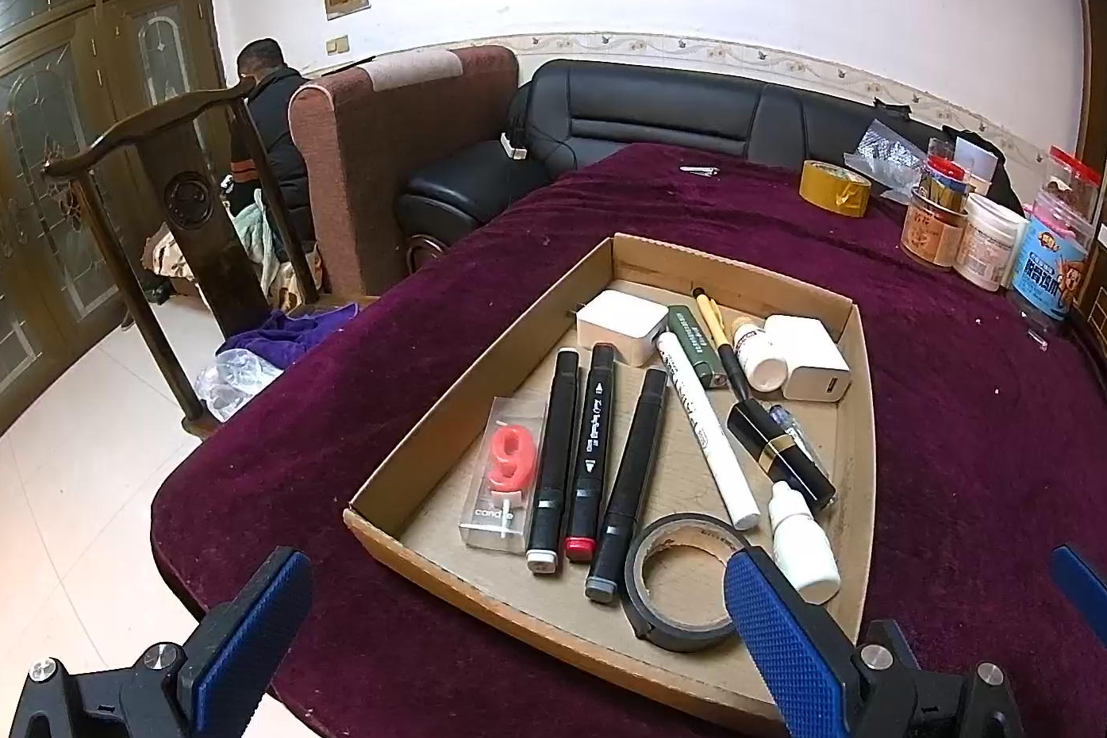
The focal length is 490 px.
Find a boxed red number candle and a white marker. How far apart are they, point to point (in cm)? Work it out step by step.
Boxed red number candle: pixel (509, 468), depth ≈ 23.8 cm
White marker: pixel (707, 424), depth ≈ 24.4 cm
Offset across the image ≈ 10.6 cm
Depth offset = 24.4 - 23.8 = 0.6 cm
Straight-line distance = sqrt(offset across the image^2 + depth offset^2) = sqrt(10.6^2 + 0.6^2) = 10.6 cm
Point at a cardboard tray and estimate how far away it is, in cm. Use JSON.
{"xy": [862, 385], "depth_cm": 23.6}
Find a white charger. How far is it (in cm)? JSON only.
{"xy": [810, 357], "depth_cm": 26.0}
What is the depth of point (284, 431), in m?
0.270
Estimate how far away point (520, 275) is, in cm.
39.4
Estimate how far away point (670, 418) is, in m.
0.265
